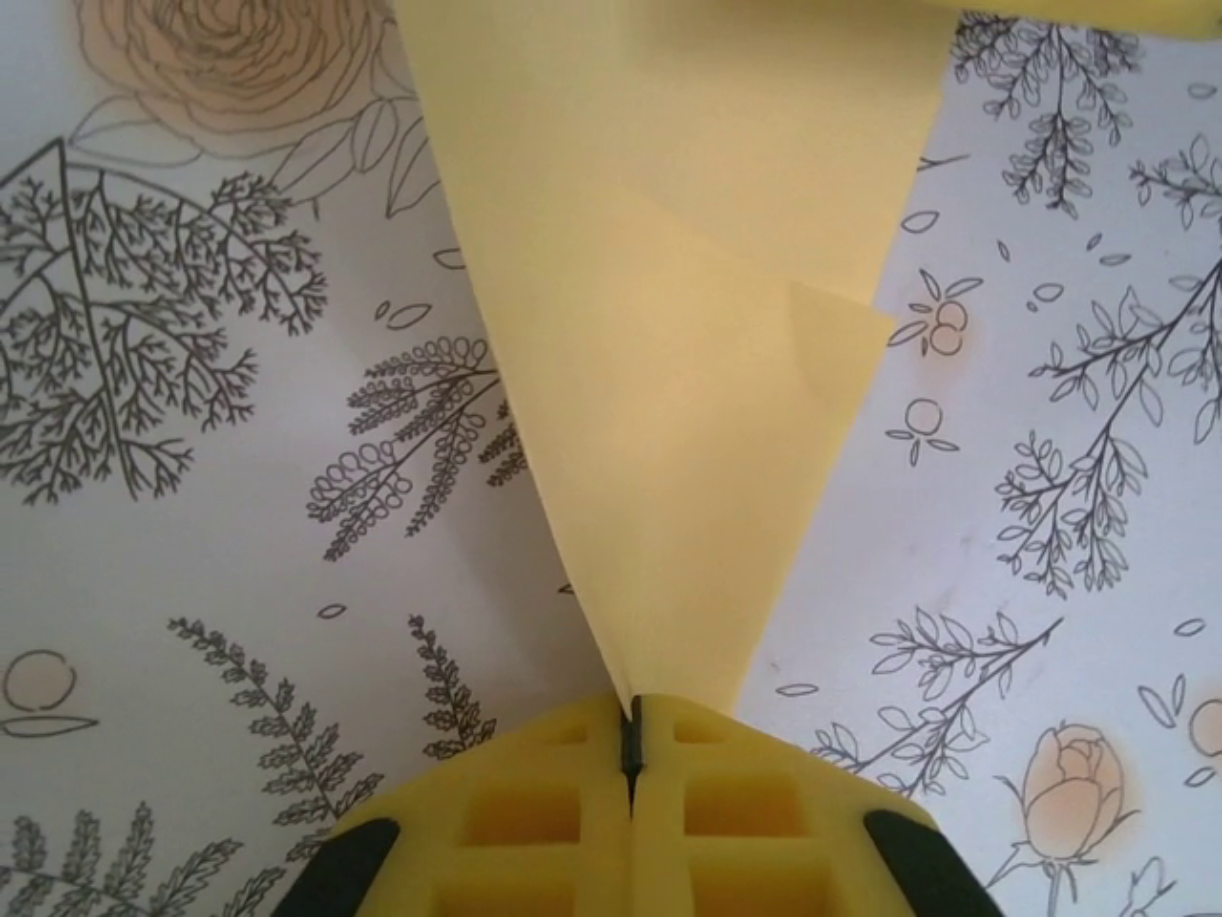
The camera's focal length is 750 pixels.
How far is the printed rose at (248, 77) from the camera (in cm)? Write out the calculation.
Actual size: about 3.4 cm
Edge pixels: (104, 77), (369, 77)
Apparent size = 369 - 104 = 265 px
Depth = focal length * actual size / apparent size = 750 * 3.4 / 265 = 9.6 cm
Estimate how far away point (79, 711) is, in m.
0.09
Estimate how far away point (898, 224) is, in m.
0.11
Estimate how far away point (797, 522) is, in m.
0.10
